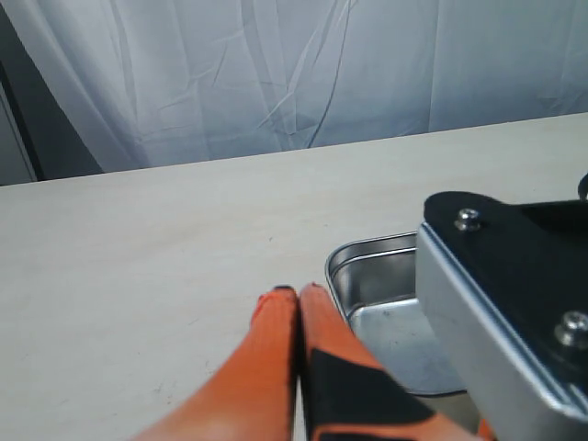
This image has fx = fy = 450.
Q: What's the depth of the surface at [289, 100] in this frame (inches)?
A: 29.2 in.
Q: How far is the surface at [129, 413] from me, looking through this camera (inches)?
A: 12.3 in.
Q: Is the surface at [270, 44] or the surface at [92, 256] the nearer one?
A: The surface at [92, 256].
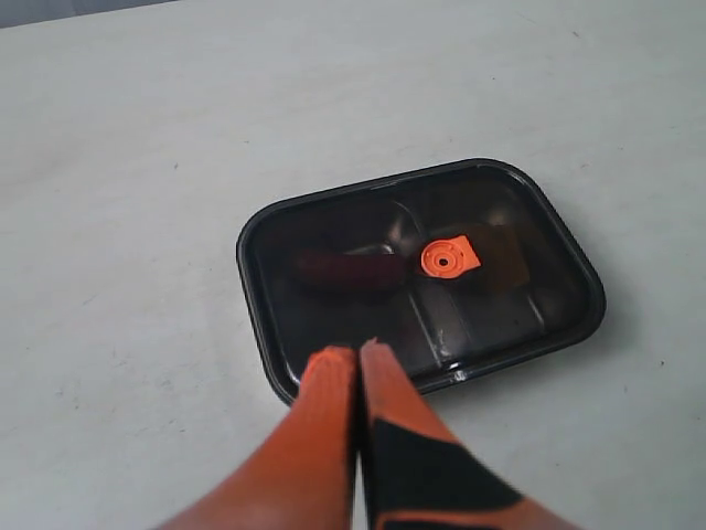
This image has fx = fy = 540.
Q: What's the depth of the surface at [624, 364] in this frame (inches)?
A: 15.6 in.
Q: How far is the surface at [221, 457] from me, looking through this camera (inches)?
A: 13.5 in.
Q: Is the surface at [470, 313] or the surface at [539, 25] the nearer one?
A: The surface at [470, 313].
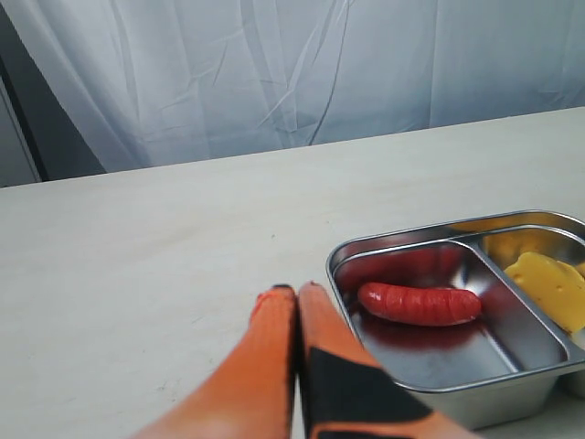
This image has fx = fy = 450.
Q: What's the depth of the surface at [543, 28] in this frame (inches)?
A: 29.7 in.
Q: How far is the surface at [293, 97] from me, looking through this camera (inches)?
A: 29.2 in.
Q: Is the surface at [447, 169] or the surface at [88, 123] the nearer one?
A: The surface at [447, 169].
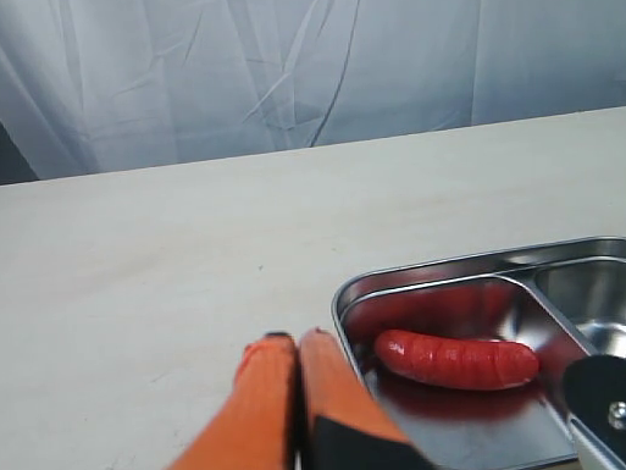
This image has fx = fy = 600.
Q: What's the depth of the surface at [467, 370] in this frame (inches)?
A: 14.0 in.
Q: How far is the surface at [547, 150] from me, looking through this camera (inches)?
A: 26.3 in.
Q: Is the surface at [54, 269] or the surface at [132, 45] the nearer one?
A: The surface at [54, 269].
